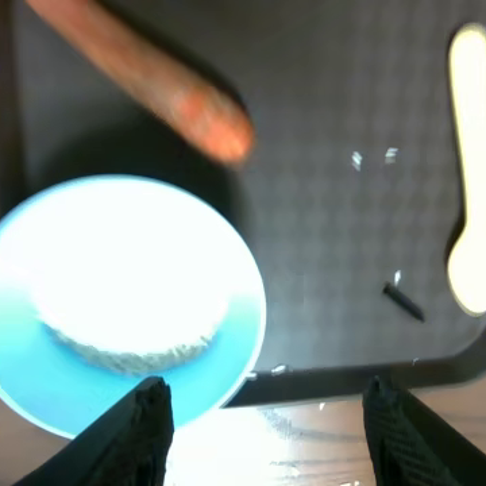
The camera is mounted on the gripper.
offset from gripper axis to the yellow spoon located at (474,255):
12.6 centimetres right, 4.9 centimetres down.
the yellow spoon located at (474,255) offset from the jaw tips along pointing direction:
16.1 centimetres.
